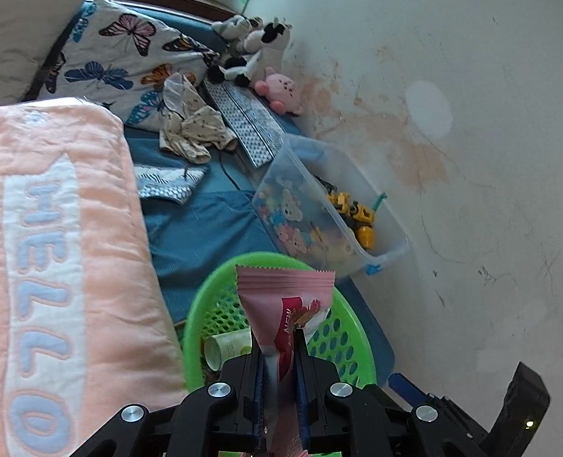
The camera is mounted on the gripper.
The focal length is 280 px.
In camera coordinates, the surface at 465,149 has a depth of 26.8 in.
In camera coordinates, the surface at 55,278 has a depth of 7.3 in.
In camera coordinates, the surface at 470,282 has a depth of 27.5 in.
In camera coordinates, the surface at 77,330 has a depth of 6.8 in.
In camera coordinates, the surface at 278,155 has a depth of 31.2 in.
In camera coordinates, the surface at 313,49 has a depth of 39.4 in.
